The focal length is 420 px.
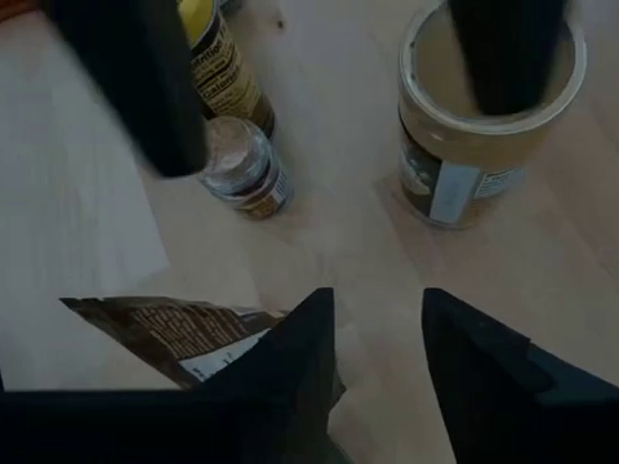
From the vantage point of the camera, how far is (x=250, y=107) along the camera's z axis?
228mm

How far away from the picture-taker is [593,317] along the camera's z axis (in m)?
0.20

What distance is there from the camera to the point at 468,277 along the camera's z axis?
0.720 feet

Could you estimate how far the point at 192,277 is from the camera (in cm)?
25.2

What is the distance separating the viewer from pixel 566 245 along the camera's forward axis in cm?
21.3

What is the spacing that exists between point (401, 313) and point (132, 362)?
15.6 centimetres

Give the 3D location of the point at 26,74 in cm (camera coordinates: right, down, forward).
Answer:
(-20.8, -11.7, 32.1)

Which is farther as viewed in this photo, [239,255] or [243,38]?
[243,38]

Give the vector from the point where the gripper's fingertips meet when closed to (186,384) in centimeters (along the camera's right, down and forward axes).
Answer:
(-5.3, 2.4, 1.3)

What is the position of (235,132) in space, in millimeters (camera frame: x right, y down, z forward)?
(-35, -48, 202)

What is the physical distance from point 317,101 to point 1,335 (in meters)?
0.24

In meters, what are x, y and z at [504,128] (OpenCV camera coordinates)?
(0.059, -0.032, 0.123)

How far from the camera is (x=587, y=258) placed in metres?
0.21

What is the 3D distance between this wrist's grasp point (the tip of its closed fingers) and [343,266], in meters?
0.13

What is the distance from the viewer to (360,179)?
0.25 meters

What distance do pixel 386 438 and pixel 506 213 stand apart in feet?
0.44

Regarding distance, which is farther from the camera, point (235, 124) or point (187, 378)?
point (235, 124)

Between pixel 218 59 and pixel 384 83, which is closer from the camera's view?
pixel 218 59

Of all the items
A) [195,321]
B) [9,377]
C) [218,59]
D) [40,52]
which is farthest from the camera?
[40,52]

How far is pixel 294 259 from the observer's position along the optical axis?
0.793 feet

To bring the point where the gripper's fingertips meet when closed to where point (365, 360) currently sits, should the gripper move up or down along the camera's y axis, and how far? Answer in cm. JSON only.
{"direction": "down", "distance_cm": 4.9}

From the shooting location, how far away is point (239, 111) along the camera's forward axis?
22.4 cm

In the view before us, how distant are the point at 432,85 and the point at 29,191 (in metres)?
0.28

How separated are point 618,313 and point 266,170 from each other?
0.632 ft

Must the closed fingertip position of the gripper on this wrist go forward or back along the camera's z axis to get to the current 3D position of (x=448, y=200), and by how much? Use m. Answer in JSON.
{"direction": "forward", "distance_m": 0.073}

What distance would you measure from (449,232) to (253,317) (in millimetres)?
117

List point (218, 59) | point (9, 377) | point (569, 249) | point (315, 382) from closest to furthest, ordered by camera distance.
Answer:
point (315, 382) < point (218, 59) < point (569, 249) < point (9, 377)
